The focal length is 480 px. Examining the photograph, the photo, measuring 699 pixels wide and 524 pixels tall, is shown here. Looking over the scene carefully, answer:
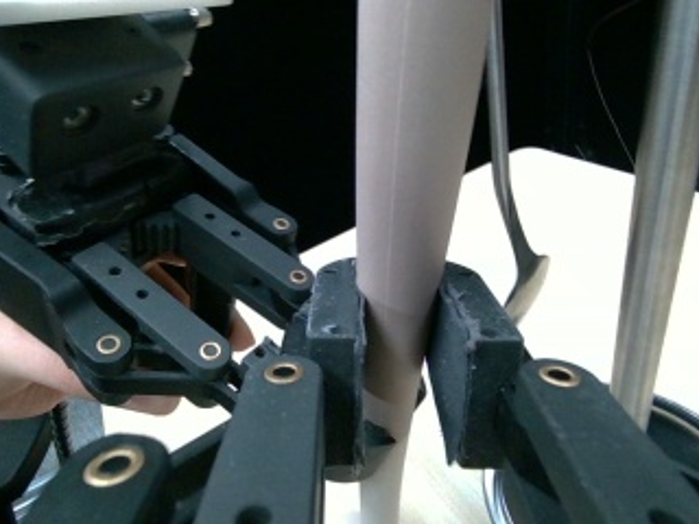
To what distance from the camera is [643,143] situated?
0.160 m

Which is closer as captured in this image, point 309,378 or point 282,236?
point 309,378

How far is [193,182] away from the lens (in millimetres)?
162

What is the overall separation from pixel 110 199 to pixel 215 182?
0.035 meters

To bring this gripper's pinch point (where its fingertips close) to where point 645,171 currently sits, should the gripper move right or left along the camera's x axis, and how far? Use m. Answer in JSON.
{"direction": "right", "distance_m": 0.093}

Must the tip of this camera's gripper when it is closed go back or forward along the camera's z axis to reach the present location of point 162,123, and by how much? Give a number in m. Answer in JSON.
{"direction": "forward", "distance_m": 0.046}

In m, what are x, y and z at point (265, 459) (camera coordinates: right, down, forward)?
(-0.009, 0.022, 0.053)

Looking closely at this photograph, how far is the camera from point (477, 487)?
0.938ft

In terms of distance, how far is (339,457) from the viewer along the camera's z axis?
82mm

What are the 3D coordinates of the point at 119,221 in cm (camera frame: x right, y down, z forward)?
(-6.9, -1.2, 14.1)

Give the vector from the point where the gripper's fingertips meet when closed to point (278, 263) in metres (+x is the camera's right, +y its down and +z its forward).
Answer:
(-0.030, -0.006, 0.034)

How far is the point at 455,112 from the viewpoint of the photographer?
0.069 m

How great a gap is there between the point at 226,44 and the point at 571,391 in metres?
1.068

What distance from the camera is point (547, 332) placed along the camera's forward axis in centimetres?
37.4

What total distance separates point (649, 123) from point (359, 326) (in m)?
0.134

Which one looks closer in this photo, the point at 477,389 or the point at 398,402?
the point at 477,389

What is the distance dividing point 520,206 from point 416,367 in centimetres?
48.0

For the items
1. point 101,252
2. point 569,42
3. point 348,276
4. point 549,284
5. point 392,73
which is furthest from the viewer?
point 569,42

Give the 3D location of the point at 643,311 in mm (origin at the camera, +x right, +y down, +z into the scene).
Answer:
(117, 20, 189)

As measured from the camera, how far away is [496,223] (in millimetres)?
513

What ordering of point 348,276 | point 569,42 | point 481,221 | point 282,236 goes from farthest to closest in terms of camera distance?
point 569,42
point 481,221
point 282,236
point 348,276

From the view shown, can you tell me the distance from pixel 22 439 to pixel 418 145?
0.418 meters

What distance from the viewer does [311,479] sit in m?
0.050

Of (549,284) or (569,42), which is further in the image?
(569,42)

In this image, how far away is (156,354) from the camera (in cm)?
12.2

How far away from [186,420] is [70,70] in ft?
1.050

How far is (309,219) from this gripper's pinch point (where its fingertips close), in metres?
1.171
